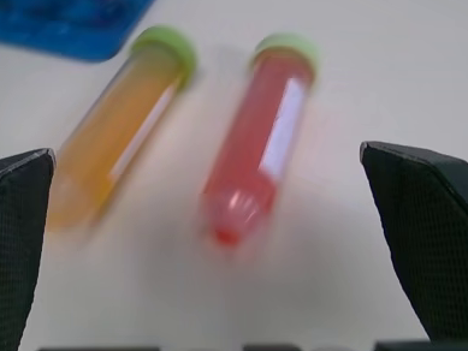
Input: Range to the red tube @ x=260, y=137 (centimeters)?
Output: 19.3 centimeters
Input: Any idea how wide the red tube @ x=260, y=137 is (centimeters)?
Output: 2.7 centimeters
